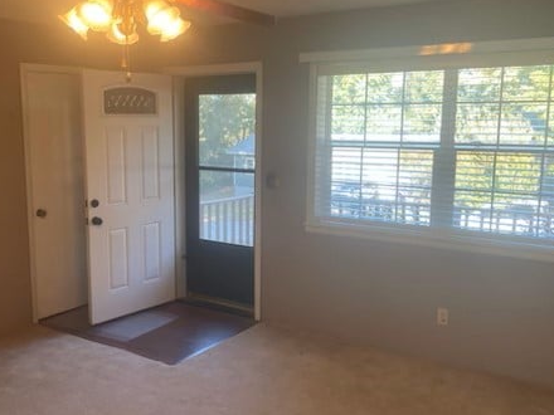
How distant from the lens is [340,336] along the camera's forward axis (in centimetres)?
439

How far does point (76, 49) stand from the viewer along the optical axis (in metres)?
4.55

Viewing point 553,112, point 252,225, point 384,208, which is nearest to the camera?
point 553,112

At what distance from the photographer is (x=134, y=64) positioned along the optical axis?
484 cm

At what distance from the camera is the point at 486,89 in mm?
3675

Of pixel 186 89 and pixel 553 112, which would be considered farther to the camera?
pixel 186 89

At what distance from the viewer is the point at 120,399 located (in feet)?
11.0

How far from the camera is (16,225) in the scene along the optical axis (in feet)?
14.1

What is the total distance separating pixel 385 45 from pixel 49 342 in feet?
9.76

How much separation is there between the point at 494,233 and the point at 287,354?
4.91 feet

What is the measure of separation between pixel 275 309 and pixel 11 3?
276 cm

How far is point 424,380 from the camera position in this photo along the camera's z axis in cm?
373

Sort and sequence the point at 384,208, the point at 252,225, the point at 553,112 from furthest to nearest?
1. the point at 252,225
2. the point at 384,208
3. the point at 553,112

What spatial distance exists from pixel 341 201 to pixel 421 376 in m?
1.26

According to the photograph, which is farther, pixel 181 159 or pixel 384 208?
pixel 181 159

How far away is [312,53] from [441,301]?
183 centimetres

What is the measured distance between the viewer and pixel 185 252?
5.21 metres

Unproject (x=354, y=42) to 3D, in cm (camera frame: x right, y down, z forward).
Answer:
(50, -107, 405)

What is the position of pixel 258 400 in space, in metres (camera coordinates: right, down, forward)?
(-0.10, 1.07, 3.39)

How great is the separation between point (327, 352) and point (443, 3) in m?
2.30

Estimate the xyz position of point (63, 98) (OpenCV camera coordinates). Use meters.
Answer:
(-1.60, -0.82, 4.51)

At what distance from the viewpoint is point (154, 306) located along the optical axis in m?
4.93

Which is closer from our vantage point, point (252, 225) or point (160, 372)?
point (160, 372)
